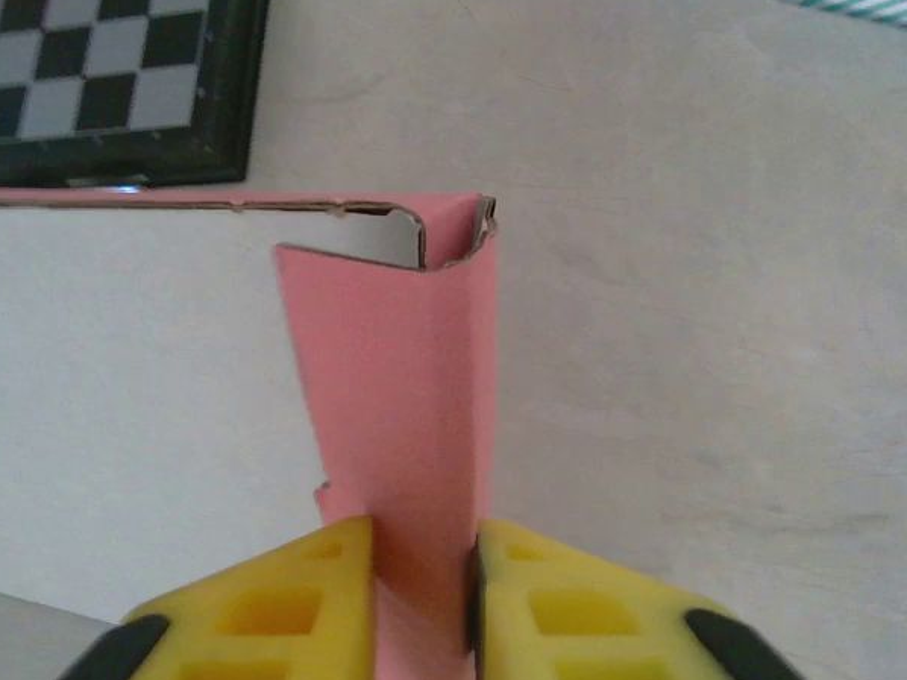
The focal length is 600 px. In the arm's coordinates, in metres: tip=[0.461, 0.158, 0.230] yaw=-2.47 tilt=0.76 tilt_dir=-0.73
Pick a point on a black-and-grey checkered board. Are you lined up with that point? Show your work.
Black-and-grey checkered board: at (73, 52)
Where the gripper would land if lowered straight down: (424, 551)
Offset right in the picture ≈ -0.251 m
Offset up in the picture ≈ 0.287 m
Picture right, in the arm's axes = (cos(yaw), sin(yaw)) = (cos(-2.47), sin(-2.47)) = (-0.783, -0.622)
Picture up, in the arm's axes = (-sin(yaw), cos(yaw)) = (0.622, -0.783)
Move = offset right * picture right + offset up * picture up = -0.251 * (-0.783, -0.622) + 0.287 * (0.622, -0.783) = (0.375, -0.069) m
Target = tip + move = (0.461, 0.158) + (0.375, -0.069) = (0.836, 0.089) m
Distance to move = sqrt(0.375^2 + (-0.069)^2) = 0.381 m
Lined up (within 0.02 m)? 0.381 >= 0.02, so no
